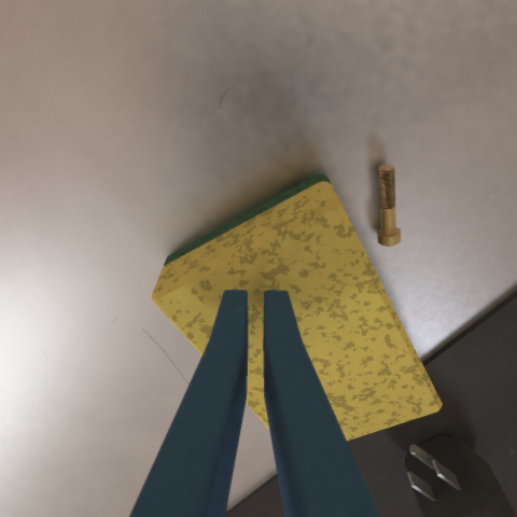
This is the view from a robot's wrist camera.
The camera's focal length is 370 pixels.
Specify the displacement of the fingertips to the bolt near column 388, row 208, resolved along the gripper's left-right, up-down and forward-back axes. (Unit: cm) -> 4.3 cm to the right / 2.6 cm up / 2.6 cm forward.
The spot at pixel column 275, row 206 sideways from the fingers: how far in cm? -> 0.6 cm to the right.
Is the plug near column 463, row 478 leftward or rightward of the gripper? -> Right.
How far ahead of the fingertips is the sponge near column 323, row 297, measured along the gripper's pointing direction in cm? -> About 0.7 cm.
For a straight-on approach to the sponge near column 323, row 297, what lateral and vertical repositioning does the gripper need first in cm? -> 2.1 cm to the right / 0.4 cm up.
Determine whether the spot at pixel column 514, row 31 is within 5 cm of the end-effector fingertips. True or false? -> False.
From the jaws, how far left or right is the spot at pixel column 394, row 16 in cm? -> 3.6 cm to the right.
